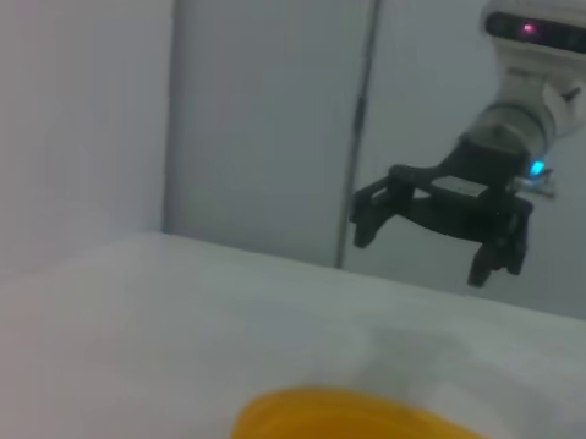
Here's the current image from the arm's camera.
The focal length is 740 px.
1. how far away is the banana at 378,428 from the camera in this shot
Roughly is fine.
Approximately 18 inches
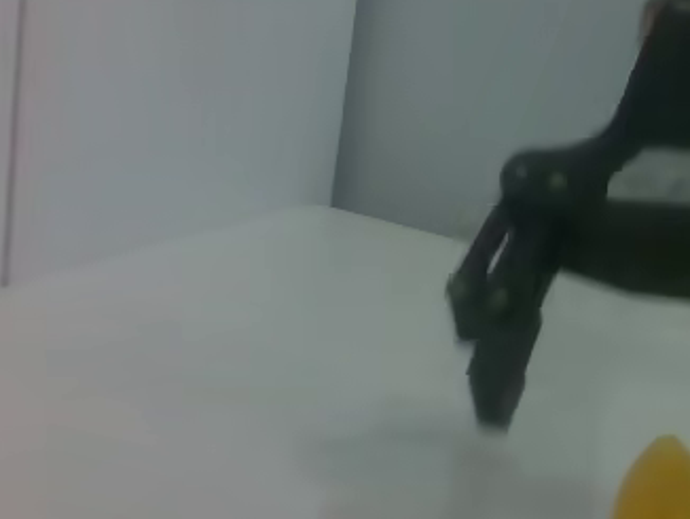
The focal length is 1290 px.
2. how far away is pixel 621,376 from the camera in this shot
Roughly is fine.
Approximately 27 inches
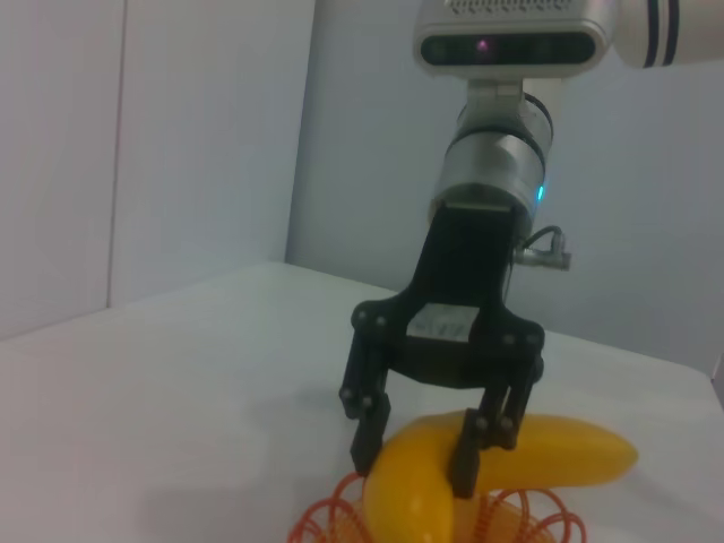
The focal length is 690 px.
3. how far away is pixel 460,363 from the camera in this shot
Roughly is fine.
Approximately 14 inches
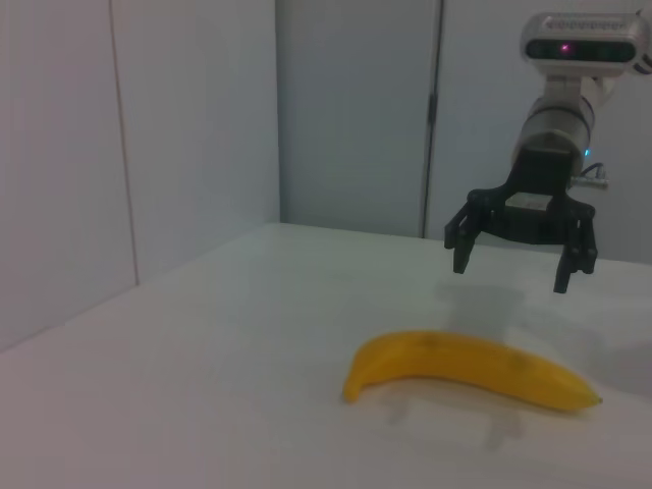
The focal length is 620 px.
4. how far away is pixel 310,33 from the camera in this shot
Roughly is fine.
Approximately 36 inches
